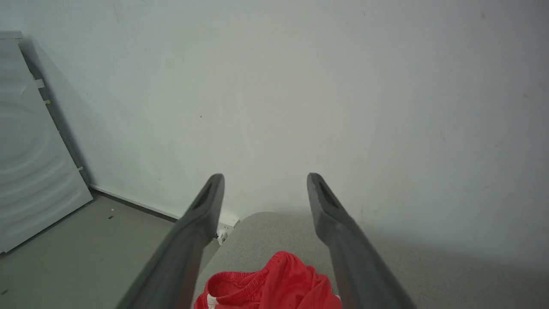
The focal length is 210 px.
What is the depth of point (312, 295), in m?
0.325
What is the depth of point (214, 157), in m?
0.751
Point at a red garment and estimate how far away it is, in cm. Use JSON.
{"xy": [275, 285], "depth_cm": 33.9}
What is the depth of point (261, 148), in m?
0.647
